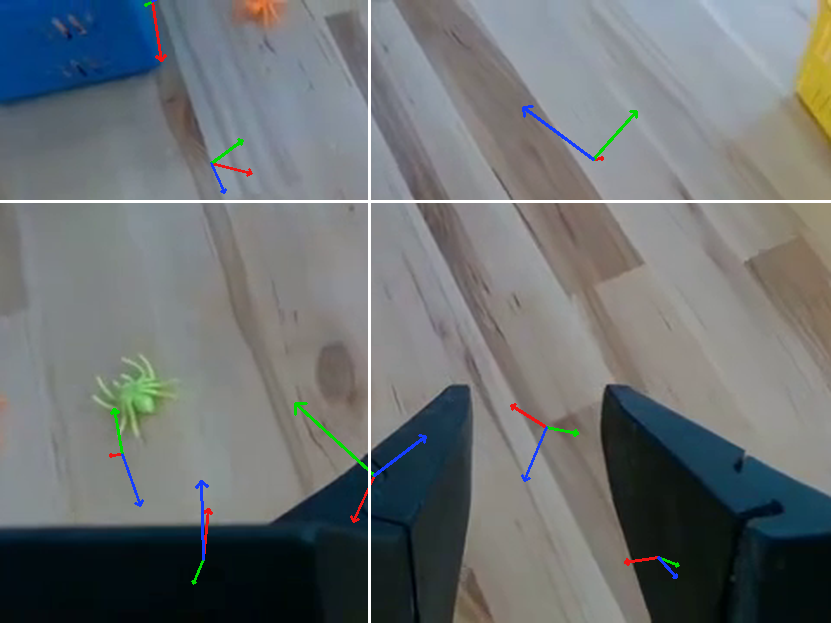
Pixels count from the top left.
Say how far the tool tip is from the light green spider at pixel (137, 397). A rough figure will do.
8 inches
